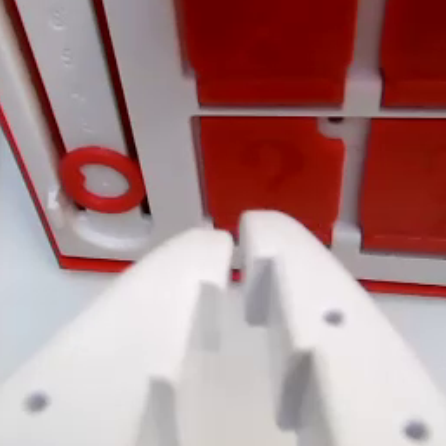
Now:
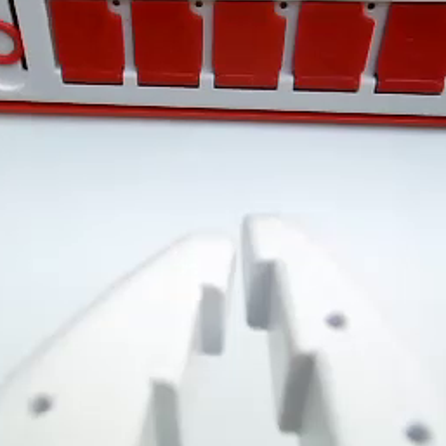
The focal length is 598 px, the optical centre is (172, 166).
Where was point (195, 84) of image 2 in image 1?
out of view
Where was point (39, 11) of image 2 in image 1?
[176, 136]
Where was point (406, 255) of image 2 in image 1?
out of view
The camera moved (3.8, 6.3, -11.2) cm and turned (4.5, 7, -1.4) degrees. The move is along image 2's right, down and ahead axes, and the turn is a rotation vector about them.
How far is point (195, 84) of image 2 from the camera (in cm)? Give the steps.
Same point in image 1: out of view, so can't triangulate
Depth ≈ 24.6 cm
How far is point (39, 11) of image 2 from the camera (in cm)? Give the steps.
Same point in image 1: (176, 136)
Lens distortion: small
With the camera's turn undone = (176, 136) rotated by (-4.5, -7, 1.4) degrees = (103, 182)
Disparity in y = 182 − 11 = 171 px
Pixels from centre = 182 − 166 = 16 px
Depth = (focal length × move down − pixels from centre × move ahead) ÷ disparity = (598 × 6.3 − 16 × (-11.2)) ÷ 171 = (3767.4 − (-179.2)) ÷ 171 = 3946.6 ÷ 171 = 23.1 cm
